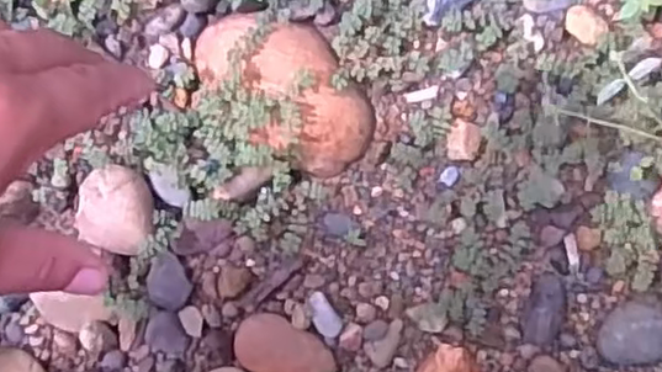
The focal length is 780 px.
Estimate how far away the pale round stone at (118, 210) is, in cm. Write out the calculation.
Opposite edges: (114, 164), (115, 255)
True size ≈ 6.4 cm
Size in the image = √((115 - 114)² + (255 - 164)²) = 91 px
Distance = focal length × true size / size in the image = 780 × 6.4 / 91 = 54.9 cm
